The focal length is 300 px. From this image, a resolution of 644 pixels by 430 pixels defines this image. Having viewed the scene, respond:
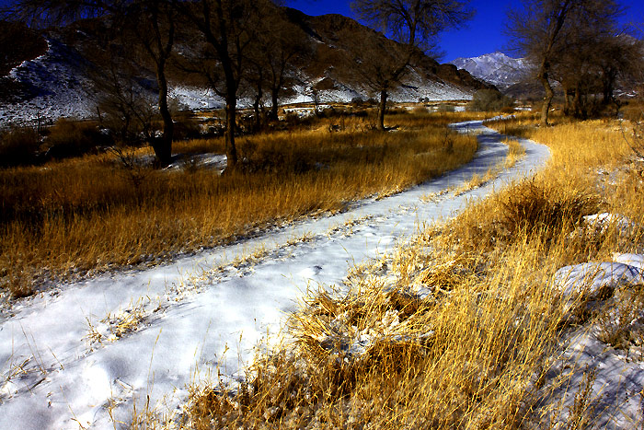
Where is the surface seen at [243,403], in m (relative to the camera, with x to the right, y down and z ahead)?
(-0.41, 0.97, 1.56)

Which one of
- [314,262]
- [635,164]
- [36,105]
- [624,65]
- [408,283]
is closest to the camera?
[408,283]

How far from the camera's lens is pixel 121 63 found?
1557cm

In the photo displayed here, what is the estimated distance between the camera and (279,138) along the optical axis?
47.0 feet

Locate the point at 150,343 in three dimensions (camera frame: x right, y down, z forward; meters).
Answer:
(-1.16, 0.87, 2.04)

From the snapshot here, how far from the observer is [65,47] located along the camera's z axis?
46.8m

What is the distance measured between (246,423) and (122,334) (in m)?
1.31

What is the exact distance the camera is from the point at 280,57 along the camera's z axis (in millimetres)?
21797

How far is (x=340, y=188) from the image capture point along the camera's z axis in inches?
244

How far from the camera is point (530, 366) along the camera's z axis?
153 centimetres

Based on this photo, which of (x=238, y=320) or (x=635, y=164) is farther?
(x=635, y=164)

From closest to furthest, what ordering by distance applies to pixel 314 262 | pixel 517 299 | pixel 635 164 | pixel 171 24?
pixel 517 299, pixel 314 262, pixel 635 164, pixel 171 24

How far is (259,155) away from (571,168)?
763cm

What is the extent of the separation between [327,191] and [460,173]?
4106 mm

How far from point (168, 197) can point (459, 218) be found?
4756 mm

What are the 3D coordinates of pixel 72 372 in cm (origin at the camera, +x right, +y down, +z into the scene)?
(-151, 95, 183)

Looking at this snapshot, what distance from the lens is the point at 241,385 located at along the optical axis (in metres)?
1.59

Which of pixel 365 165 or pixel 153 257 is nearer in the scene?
pixel 153 257

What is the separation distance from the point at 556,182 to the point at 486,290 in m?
3.60

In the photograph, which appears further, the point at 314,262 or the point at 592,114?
the point at 592,114

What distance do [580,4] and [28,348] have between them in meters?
23.5

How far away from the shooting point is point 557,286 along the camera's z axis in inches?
80.5

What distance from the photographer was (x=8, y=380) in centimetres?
177
